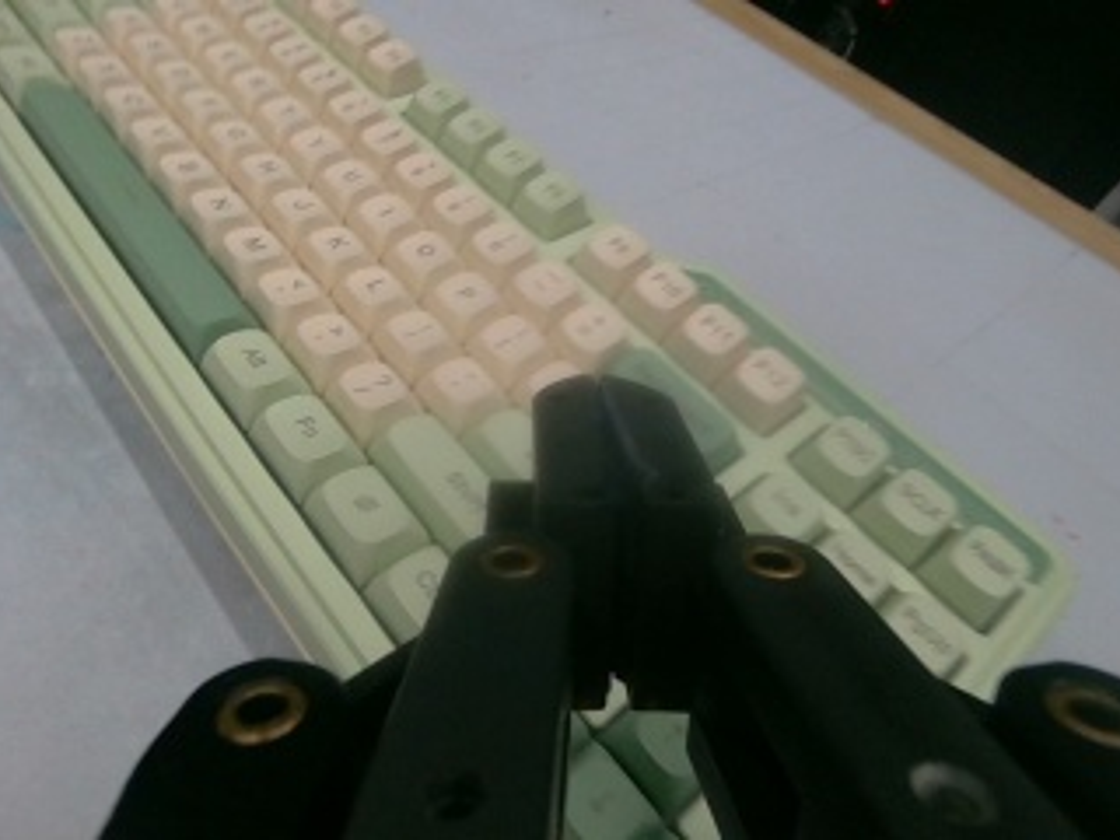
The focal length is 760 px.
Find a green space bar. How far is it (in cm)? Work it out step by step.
Pixel: (183, 285)
Edges: (103, 231), (157, 192)
Span in pixels = sqrt((157 - 103)**2 + (231 - 192)**2) = 67 px
Physical span ~ 1.7 cm
Distance from the camera = focal length * physical span / span in pixels = 760 * 1.7 / 67 = 19.3 cm
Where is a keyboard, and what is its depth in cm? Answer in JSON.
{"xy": [341, 271], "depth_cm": 20.0}
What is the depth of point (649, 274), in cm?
21.0
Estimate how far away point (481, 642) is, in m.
0.062
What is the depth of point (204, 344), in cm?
17.9
